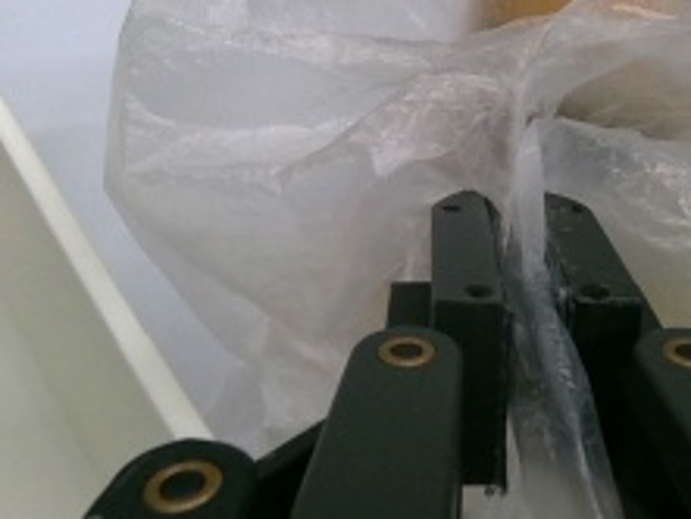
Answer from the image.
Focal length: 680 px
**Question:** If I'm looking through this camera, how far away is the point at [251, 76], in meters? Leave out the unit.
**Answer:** 0.165

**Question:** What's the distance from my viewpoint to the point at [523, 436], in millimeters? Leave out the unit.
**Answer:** 80

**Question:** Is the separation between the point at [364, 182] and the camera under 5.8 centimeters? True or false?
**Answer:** False.

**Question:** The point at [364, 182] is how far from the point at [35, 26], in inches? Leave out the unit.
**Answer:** 7.9

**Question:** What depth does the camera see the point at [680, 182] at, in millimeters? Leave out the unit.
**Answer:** 147

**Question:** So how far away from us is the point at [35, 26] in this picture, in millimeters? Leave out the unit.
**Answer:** 281

